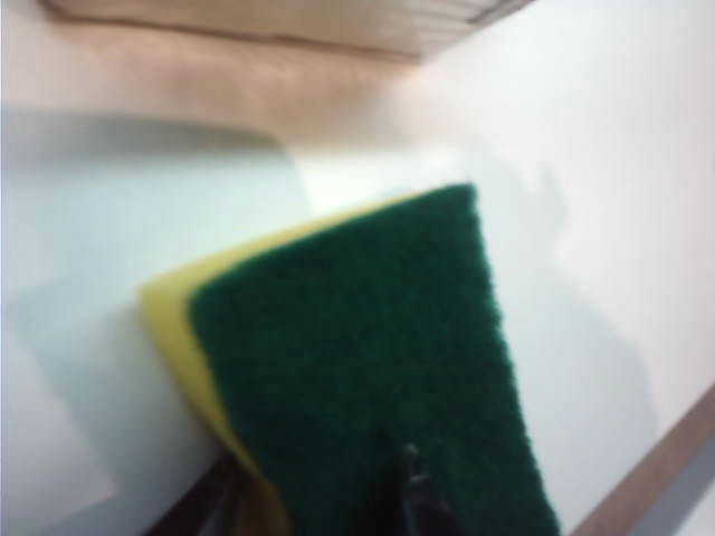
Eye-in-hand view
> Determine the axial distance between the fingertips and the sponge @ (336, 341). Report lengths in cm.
2.2 centimetres or so.
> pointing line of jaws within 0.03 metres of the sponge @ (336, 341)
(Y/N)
Y
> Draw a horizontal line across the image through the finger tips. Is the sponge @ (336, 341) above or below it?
The sponge @ (336, 341) appears above the finger tips in the image.
